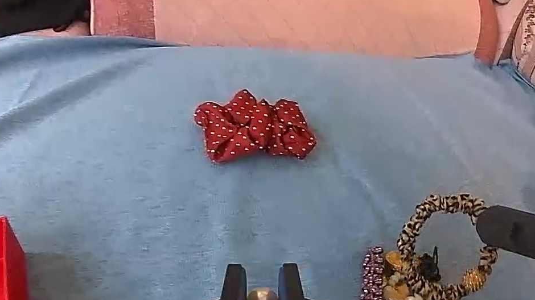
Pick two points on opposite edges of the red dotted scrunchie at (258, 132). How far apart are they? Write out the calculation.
Physical span ≈ 9.0 cm
Edge pixels: (200, 128), (306, 122)
Span in the image = √((306 - 200)² + (128 - 122)²) = 106 px
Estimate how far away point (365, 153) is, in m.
0.320
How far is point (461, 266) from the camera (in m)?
0.236
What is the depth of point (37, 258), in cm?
18.9
